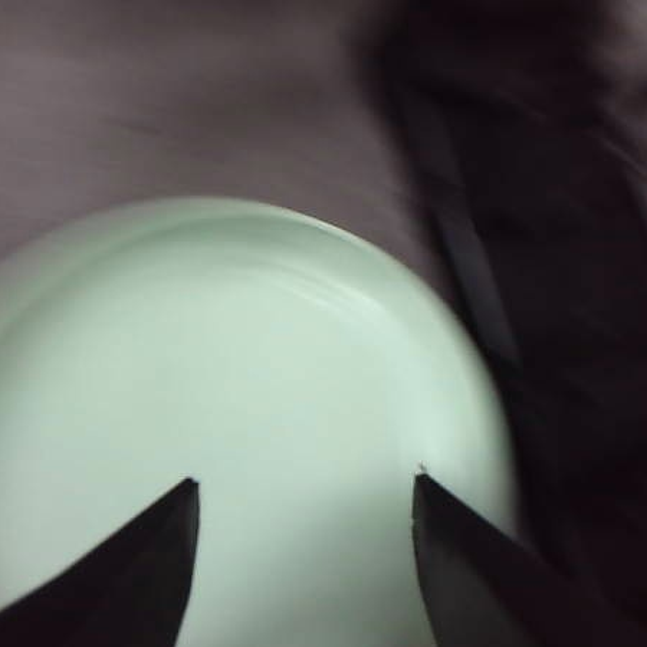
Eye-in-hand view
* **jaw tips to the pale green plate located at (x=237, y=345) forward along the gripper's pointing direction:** 0.14 metres.
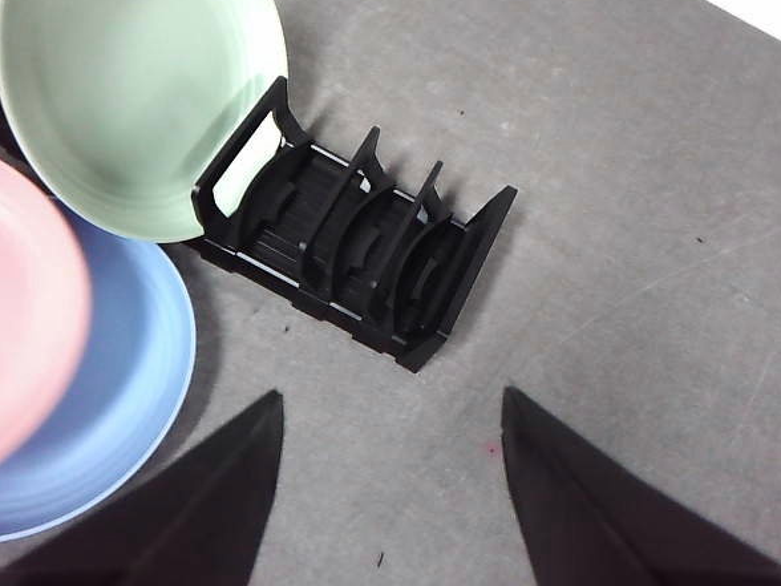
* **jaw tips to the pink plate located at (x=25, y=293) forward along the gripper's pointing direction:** 0.24 metres.
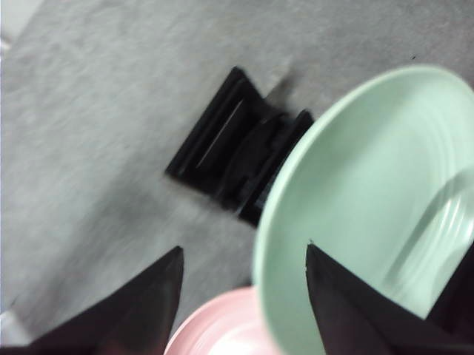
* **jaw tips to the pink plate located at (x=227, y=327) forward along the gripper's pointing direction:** 0.14 metres.
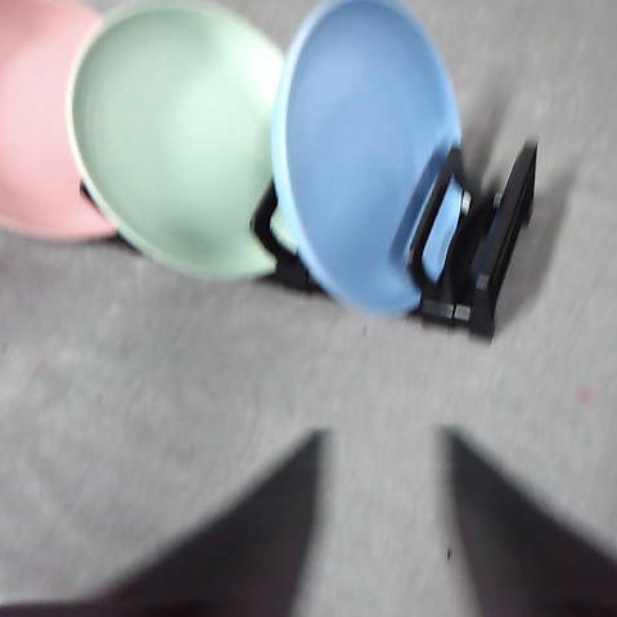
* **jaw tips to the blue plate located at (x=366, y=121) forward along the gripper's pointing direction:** 0.29 metres.
